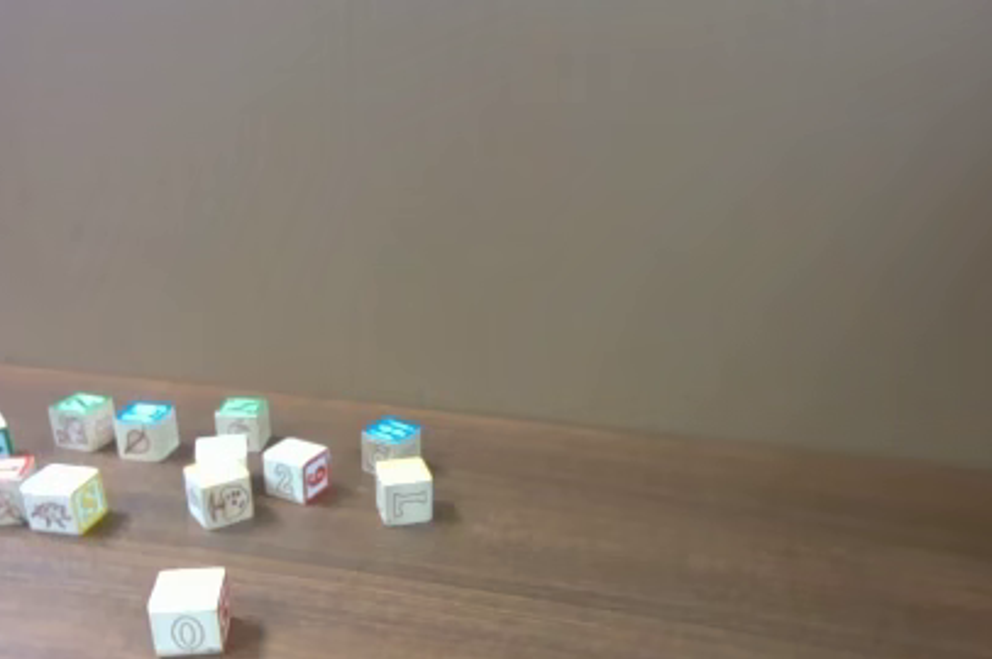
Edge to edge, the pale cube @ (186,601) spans 3cm.
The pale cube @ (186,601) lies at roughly 36cm from the camera.
